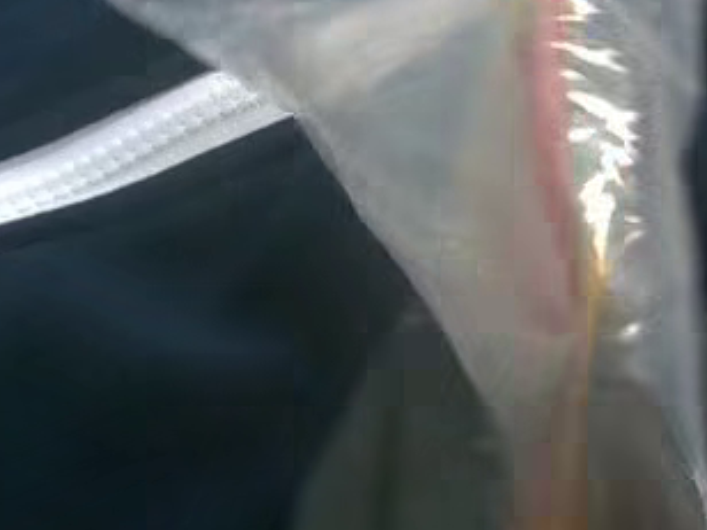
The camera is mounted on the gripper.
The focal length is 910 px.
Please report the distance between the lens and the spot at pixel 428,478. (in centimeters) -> Roughly 6.2 cm from the viewpoint.
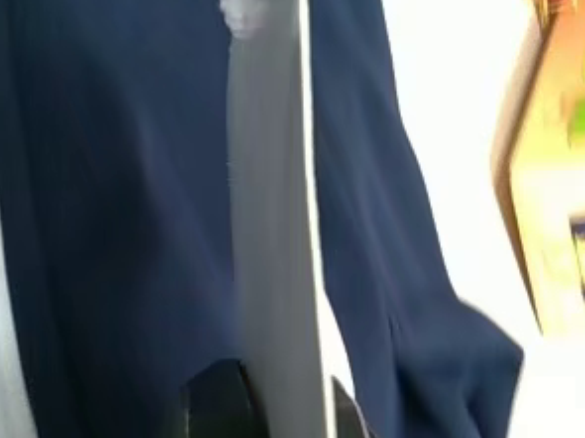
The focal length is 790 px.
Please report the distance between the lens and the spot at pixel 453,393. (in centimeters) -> Roughly 28.1 cm from the viewpoint.
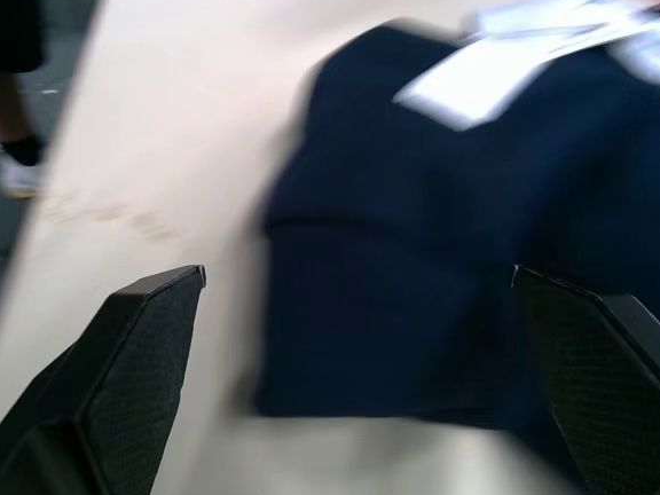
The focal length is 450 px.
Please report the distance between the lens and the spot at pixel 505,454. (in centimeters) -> Roughly 11.4 cm from the viewpoint.
